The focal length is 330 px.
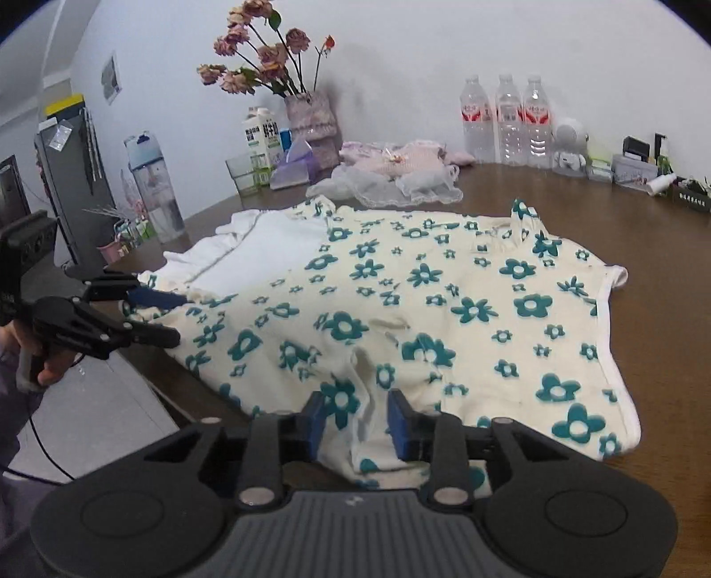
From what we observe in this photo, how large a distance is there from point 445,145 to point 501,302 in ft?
2.059

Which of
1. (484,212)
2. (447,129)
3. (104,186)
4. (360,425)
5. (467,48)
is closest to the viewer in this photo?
(360,425)

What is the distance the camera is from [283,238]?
1.321 ft

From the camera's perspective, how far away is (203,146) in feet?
3.927

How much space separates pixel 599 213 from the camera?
353 mm

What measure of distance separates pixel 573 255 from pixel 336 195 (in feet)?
1.164

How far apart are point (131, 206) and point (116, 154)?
1.458 ft

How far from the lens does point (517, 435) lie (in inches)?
3.07

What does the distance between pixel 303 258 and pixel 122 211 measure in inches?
100.72

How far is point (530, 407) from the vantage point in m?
0.146

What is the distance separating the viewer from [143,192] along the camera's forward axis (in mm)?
513

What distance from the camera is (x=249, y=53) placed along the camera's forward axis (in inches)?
28.32

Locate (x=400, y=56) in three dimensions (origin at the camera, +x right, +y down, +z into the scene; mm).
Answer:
(113, -657, 629)

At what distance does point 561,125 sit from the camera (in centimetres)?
49.5

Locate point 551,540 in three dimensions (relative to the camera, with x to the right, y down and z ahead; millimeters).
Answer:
(33, 38, 39)

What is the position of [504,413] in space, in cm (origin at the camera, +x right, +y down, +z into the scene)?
(7.4, 4.7, 14.7)

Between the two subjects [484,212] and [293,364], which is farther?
[484,212]

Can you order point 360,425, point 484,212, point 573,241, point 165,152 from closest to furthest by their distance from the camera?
1. point 360,425
2. point 573,241
3. point 484,212
4. point 165,152

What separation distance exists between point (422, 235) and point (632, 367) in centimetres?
24.3

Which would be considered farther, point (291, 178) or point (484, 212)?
point (291, 178)

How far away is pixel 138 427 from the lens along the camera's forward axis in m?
1.143

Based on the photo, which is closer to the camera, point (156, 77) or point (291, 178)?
point (291, 178)

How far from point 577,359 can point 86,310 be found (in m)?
0.350
